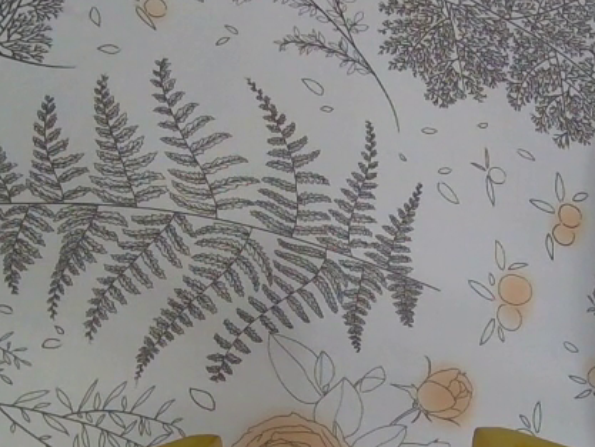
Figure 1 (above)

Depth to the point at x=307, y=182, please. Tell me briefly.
18.7 centimetres.
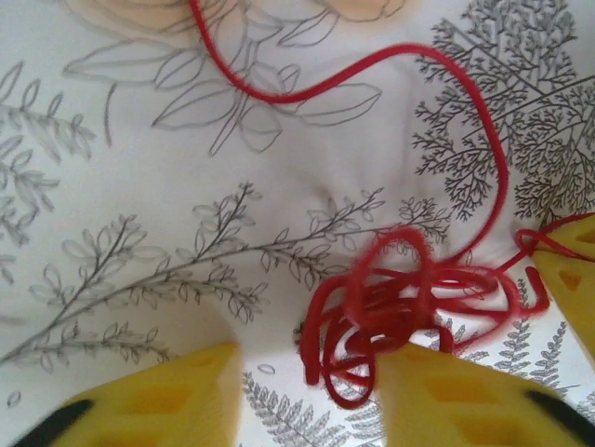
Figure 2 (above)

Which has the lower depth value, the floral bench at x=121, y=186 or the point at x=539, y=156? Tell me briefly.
Pretty sure it's the floral bench at x=121, y=186.
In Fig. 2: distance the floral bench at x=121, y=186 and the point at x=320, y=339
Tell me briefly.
Straight line: 6.2 centimetres.
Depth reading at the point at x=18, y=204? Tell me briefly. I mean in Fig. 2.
7.1 centimetres, roughly.
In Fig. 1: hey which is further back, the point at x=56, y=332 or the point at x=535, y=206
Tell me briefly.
the point at x=535, y=206
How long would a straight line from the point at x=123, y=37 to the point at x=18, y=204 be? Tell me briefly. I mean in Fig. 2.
3.9 centimetres or so.
